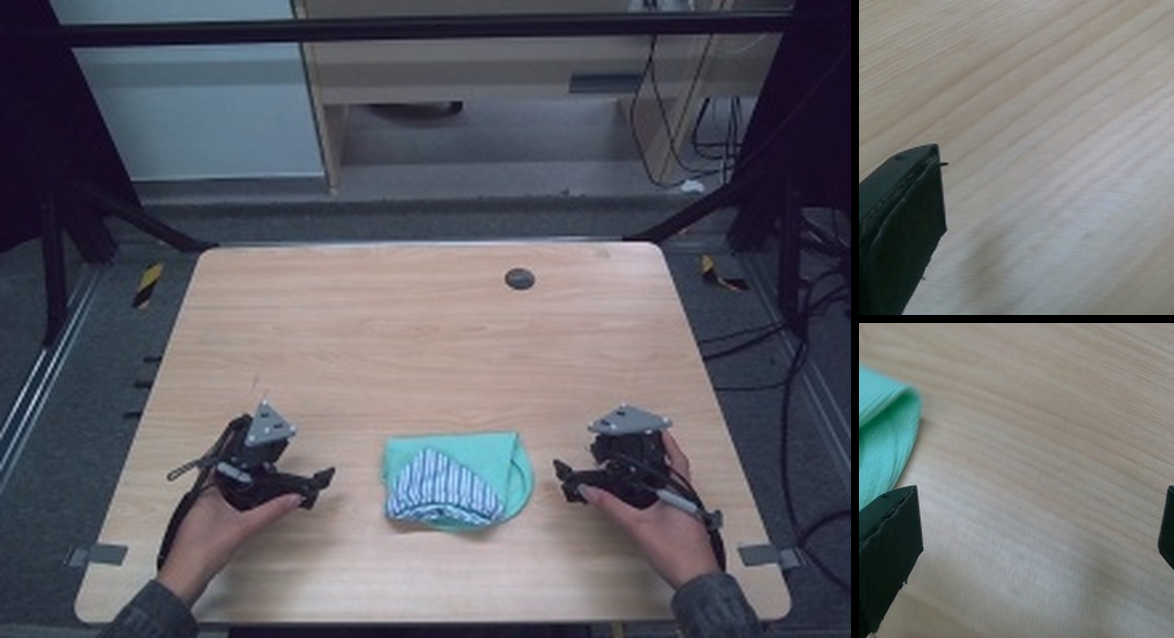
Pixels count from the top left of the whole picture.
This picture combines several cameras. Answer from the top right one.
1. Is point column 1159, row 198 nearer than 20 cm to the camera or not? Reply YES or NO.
YES.
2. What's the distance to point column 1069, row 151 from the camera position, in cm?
It's roughly 13.6 cm from the lens.
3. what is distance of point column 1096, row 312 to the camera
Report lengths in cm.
About 11.4 cm from the camera.
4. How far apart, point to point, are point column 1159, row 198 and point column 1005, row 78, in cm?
I get 7.5 cm.
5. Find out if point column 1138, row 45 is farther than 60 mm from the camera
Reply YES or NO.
YES.
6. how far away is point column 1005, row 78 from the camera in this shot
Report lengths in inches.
Somewhere near 5.9 in.
